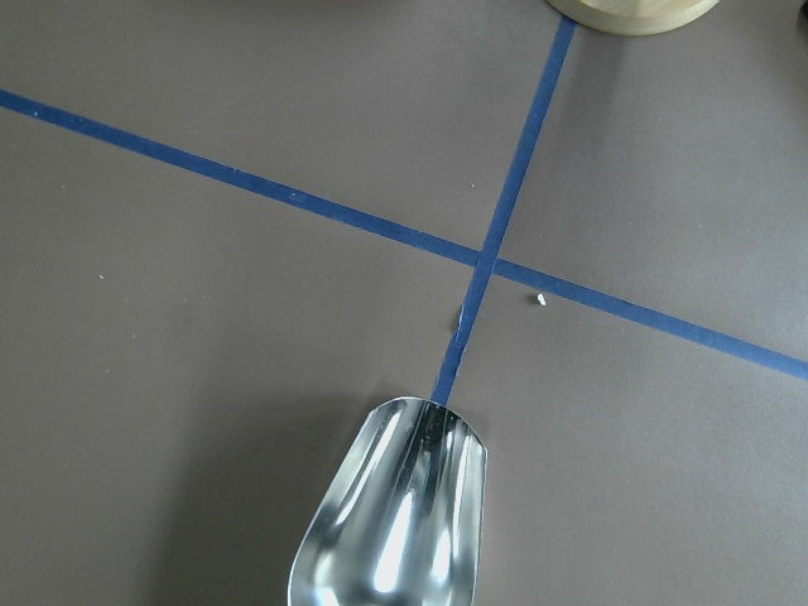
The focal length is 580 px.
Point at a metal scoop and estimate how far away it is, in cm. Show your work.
Position in the image: (392, 539)
Edges: (323, 499), (481, 510)
Span in the image = √((481 - 323)² + (510 - 499)²) = 158 px
Real span ≈ 8.9 cm
Depth = focal length × real span / span in the image = 580 × 8.9 / 158 = 32.7 cm
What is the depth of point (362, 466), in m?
0.324
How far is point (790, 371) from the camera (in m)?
0.349
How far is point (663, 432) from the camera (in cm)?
34.7
